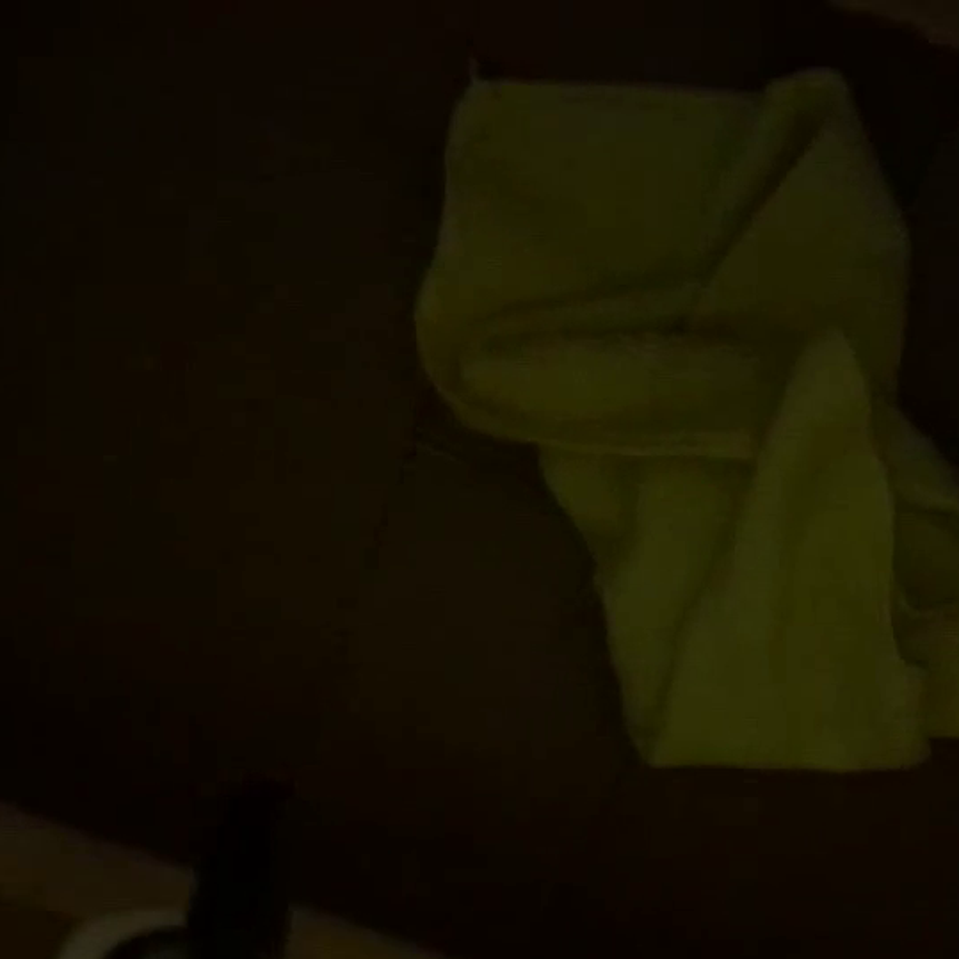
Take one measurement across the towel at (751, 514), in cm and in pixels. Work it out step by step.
Physical span ≈ 22.0 cm
Opposite edges: (576, 84), (856, 771)
Span in pixels = √((856 − 576)² + (771 − 84)²) = 742 px
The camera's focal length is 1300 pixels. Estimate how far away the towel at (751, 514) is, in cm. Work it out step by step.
Distance = focal length × physical span ÷ span in pixels = 1300 × 22.0 ÷ 742 = 38.5 cm
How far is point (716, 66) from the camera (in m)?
0.374
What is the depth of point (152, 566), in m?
0.462
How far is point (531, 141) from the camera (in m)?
0.373
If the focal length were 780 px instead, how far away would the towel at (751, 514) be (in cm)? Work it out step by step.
Distance = focal length × physical span ÷ span in pixels = 780 × 22.0 ÷ 742 = 23.1 cm
